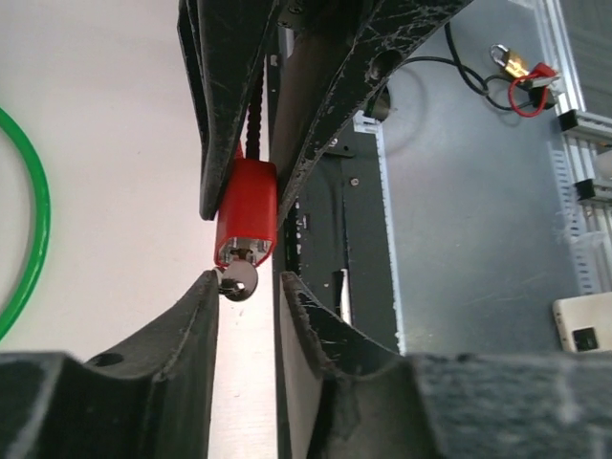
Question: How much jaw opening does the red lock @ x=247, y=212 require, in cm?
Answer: 1.9 cm.

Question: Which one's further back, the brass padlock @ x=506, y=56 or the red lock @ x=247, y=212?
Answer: The brass padlock.

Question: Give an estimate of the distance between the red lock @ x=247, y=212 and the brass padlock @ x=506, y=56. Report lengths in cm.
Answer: 69.5 cm.

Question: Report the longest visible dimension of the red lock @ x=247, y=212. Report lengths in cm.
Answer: 3.5 cm.

